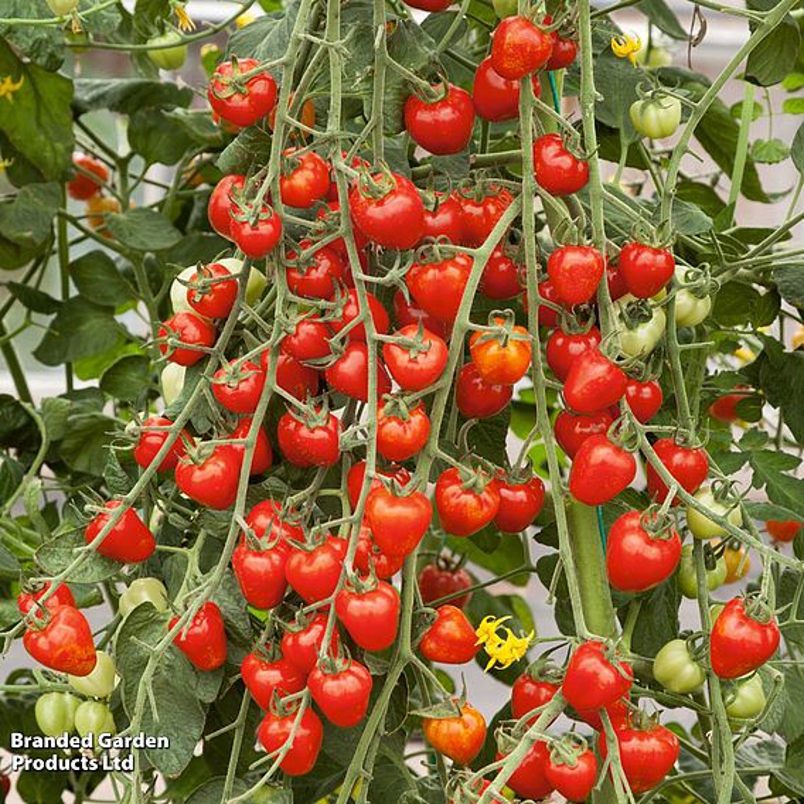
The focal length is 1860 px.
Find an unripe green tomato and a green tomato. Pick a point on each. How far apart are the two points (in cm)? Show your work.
Unripe green tomato: at (692, 579), depth ~ 92.5 cm
Green tomato: at (678, 668), depth ~ 85.2 cm
Difference in the image plane ~ 3.8 cm
Depth difference = 92.5 - 85.2 = 7.3 cm
Total distance = sqrt(difference in the image plane**2 + depth difference**2) = sqrt(3.8**2 + 7.3**2) = 8.2 cm
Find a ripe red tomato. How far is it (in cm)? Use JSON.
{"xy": [640, 554], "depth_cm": 81.1}
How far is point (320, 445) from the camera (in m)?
0.820
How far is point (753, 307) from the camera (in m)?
1.088
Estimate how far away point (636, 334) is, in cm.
86.9
